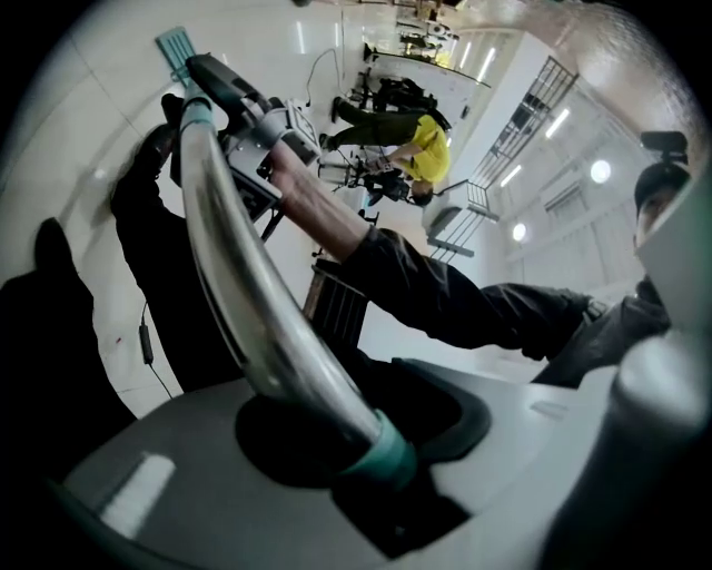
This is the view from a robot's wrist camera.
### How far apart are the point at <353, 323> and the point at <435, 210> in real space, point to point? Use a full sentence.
The distance from the point at <353, 323> to the point at <435, 210> is 3.70 metres.

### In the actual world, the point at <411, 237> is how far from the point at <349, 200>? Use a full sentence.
The estimated distance from the point at <349, 200> to the point at <411, 237> is 1.93 metres.

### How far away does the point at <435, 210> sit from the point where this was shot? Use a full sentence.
In this image, the depth of the point at <435, 210> is roughly 4.14 metres.

